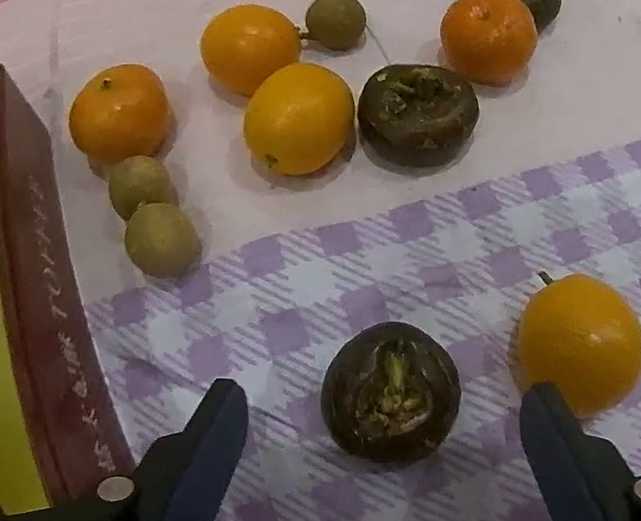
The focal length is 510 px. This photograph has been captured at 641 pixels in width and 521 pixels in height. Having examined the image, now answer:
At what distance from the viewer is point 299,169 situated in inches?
6.50

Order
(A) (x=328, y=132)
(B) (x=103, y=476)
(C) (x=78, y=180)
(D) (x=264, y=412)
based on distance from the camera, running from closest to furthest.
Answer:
(B) (x=103, y=476) < (D) (x=264, y=412) < (A) (x=328, y=132) < (C) (x=78, y=180)

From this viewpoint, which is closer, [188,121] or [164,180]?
[164,180]

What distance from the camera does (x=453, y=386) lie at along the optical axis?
0.418 feet

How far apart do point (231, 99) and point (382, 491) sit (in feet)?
0.504

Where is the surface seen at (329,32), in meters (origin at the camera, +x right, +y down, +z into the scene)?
(0.002, -0.093, 0.193)

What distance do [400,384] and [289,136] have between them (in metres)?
0.083

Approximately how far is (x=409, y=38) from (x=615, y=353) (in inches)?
6.13

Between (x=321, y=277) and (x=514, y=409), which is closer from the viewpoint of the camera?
(x=514, y=409)

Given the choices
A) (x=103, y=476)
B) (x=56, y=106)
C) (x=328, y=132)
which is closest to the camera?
(x=103, y=476)

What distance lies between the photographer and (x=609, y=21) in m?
0.199

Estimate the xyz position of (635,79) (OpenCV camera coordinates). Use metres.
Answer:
(0.139, -0.082, 0.184)

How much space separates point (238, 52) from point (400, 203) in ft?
0.267

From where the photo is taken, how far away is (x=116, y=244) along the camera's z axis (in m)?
0.173

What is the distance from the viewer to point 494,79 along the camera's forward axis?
7.09 inches

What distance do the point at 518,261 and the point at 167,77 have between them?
0.534 ft

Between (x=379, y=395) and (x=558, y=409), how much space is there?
0.046m

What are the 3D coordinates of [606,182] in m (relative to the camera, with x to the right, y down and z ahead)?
(0.105, -0.029, 0.164)

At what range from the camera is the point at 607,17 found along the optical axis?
19.9 centimetres

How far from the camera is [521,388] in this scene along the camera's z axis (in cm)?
13.1

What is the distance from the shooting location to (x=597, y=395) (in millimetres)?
113

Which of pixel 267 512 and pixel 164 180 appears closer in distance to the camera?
pixel 267 512

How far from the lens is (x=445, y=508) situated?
0.123m
